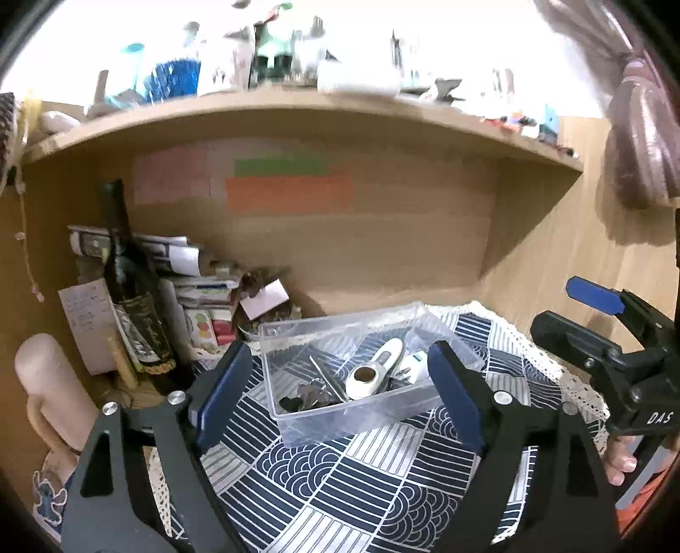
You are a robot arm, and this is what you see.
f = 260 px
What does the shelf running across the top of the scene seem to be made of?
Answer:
It seems to be made of light-coloured wood or a wood-look board.
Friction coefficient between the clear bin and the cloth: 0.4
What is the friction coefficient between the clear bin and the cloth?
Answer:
The friction coefficient between the clear bin and the cloth is 0.4.
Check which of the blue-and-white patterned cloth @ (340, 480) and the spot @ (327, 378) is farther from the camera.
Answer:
The spot @ (327, 378)
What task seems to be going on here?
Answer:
Reaching toward a bin of small items, perhaps to pick one up
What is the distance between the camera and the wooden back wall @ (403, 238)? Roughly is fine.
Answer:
474 millimetres
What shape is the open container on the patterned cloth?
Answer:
Roughly rectangular
